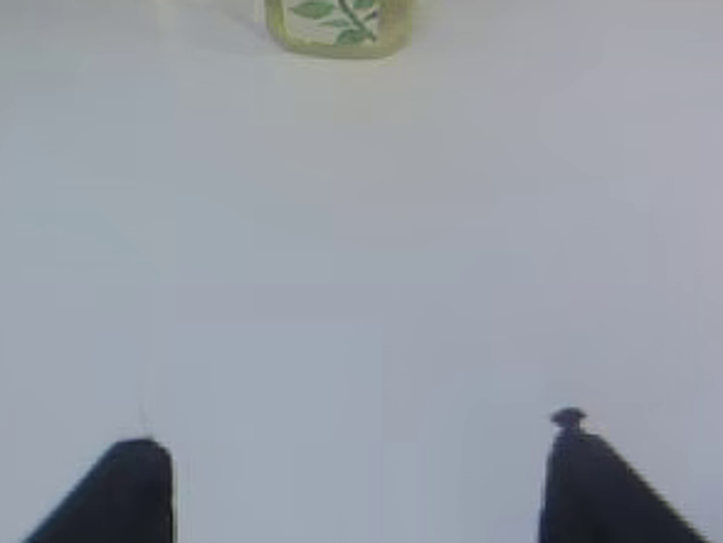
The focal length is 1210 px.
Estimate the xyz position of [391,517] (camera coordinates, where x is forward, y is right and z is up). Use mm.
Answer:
(377, 9, -75)

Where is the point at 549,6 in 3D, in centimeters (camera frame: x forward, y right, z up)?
(50.7, 7.9, 11.2)

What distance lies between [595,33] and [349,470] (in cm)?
22.0

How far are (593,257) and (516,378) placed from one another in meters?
0.058

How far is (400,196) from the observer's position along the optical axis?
0.448 m

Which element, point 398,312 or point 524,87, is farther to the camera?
point 524,87

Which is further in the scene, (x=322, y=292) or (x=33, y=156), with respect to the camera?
(x=33, y=156)

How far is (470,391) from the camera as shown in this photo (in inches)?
15.81

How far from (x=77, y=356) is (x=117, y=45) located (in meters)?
0.148

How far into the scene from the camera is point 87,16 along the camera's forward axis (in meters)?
0.503

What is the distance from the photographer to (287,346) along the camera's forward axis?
41.1cm

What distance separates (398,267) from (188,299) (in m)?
0.075

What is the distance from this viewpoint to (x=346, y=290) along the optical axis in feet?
1.393

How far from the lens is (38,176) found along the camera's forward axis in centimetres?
45.2

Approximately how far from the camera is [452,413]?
397 millimetres

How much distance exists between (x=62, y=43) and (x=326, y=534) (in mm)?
239

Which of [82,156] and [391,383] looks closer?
[391,383]

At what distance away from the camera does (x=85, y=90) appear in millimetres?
478

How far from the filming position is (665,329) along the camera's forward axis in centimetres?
41.7

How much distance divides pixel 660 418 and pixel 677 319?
0.039m

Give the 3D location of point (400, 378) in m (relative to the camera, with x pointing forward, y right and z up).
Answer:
(0.404, 0.013, -0.035)
